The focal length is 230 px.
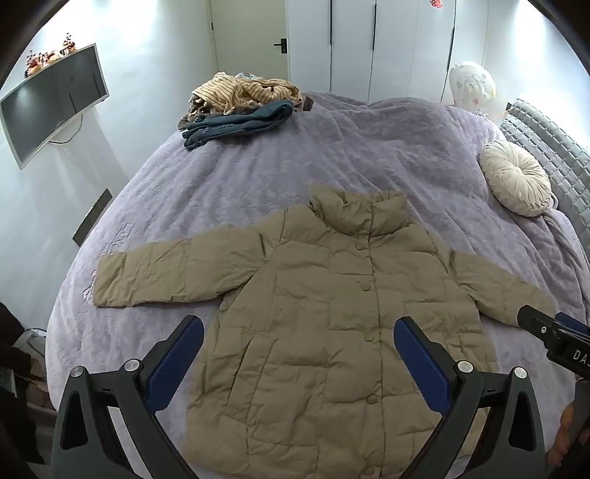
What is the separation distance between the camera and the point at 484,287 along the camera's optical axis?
15.47 inches

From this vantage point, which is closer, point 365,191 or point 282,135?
point 365,191

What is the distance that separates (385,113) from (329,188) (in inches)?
20.32

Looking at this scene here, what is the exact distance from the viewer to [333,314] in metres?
0.368

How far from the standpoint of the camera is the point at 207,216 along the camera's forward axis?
0.509m

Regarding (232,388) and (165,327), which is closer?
(232,388)

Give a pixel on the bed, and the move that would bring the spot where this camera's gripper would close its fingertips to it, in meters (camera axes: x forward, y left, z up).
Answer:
[258, 177], offset (0.489, 0.110, 0.244)

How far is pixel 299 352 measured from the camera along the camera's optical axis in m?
0.313

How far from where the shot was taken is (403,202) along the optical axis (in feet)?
1.632

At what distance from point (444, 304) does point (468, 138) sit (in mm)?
847

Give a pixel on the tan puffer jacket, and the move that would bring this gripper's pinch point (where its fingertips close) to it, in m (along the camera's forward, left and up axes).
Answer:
(332, 317), offset (0.232, -0.058, -0.074)

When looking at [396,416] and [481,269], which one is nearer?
[396,416]

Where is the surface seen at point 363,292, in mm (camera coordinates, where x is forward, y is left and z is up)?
(398, -120, -74)

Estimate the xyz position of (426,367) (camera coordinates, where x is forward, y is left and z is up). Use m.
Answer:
(0.073, -0.052, -0.047)

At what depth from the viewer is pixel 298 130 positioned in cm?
77.7

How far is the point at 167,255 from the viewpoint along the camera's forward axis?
1.427ft

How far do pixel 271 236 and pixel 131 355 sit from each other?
1.204ft

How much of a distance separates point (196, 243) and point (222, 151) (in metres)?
0.389

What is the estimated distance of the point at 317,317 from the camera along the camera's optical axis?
1.184ft
